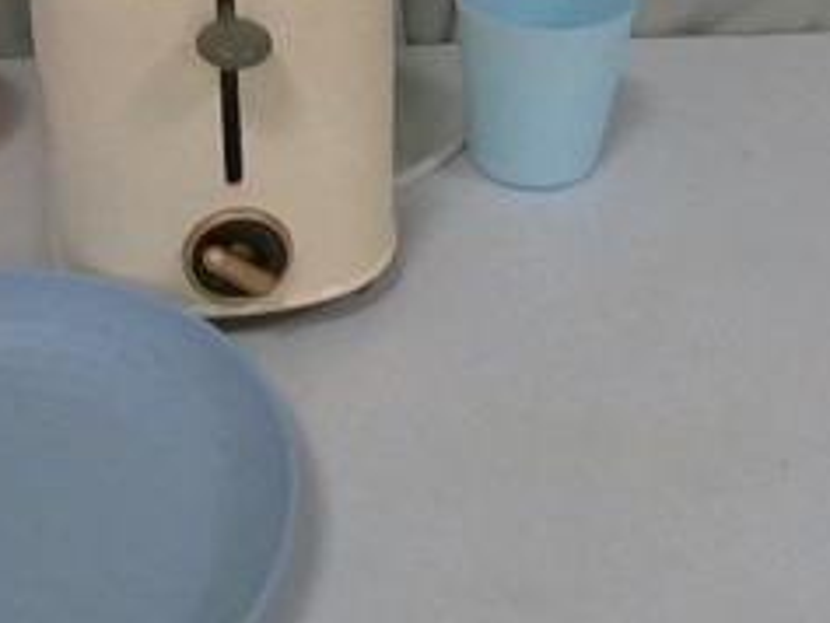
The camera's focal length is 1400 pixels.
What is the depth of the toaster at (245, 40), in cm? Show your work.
Actual size ≈ 12.7 cm
Opposite edges: (33, 40), (393, 40)
Size in pixels = 393 - 33 = 360 px
Distance from the camera = focal length × actual size / size in pixels = 1400 × 12.7 / 360 = 49.4 cm
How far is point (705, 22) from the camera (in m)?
0.73
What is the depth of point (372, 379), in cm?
51.0
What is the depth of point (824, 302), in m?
0.55
